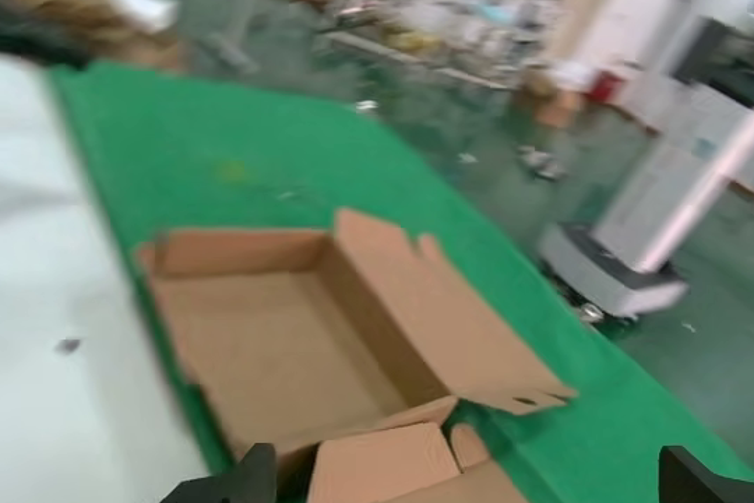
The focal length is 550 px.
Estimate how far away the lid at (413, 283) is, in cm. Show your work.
Real size ~ 31.5 cm
Edge pixels: (345, 209), (531, 411)
Size in pixels = sqrt((531 - 345)**2 + (411 - 209)**2) = 275 px
Distance from the camera = focal length * real size / size in pixels = 550 * 31.5 / 275 = 63.0 cm
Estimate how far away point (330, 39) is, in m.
4.62
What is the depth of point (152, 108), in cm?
77.2
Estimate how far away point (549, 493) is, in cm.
50.3
